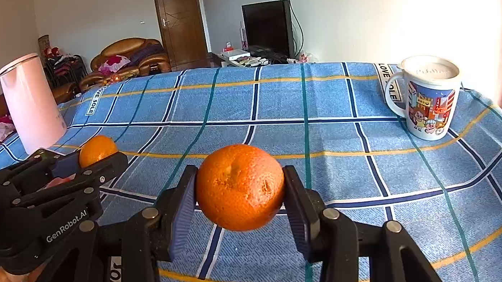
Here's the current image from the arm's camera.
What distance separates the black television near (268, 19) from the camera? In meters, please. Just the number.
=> 1.638
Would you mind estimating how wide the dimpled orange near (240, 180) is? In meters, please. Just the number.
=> 0.042
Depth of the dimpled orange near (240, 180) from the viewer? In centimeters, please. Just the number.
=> 9.5
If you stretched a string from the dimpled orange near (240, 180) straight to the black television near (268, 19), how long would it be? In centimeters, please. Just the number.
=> 174.5
